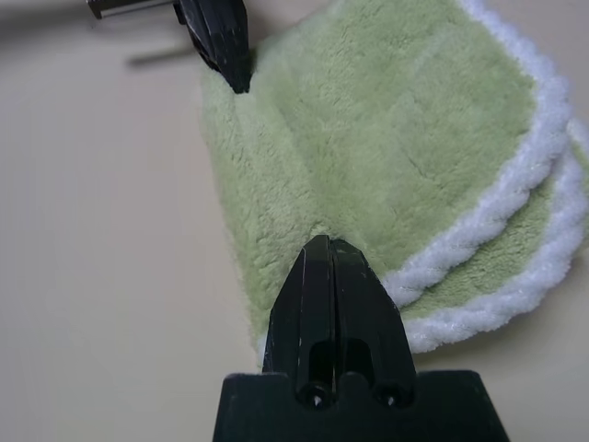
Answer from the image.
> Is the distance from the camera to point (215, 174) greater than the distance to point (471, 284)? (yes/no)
Yes
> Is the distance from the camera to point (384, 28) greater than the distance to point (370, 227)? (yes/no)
Yes
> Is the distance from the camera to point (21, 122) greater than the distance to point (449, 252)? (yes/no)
Yes
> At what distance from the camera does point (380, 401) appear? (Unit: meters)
0.06
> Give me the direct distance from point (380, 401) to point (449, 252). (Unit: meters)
0.06
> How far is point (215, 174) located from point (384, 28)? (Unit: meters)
0.10
